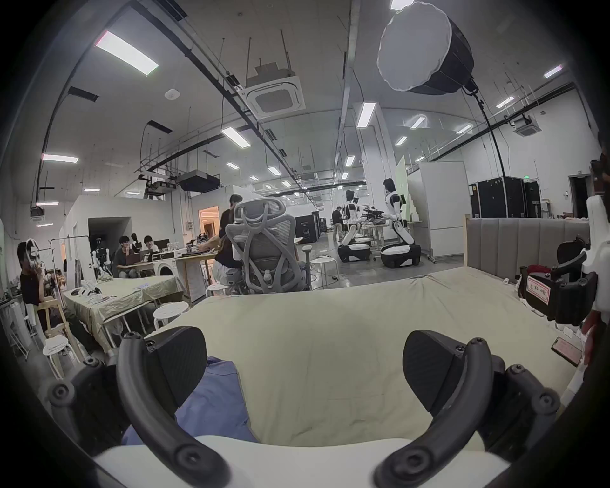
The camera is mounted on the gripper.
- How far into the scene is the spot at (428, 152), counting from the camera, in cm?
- 589.2 cm
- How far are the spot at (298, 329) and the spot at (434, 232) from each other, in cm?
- 308.0 cm
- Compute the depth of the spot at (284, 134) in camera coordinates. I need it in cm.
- 629.5 cm
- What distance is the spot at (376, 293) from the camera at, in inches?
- 37.3 in
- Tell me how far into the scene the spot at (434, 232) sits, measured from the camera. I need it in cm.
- 266.4 cm
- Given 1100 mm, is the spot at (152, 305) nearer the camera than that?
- No
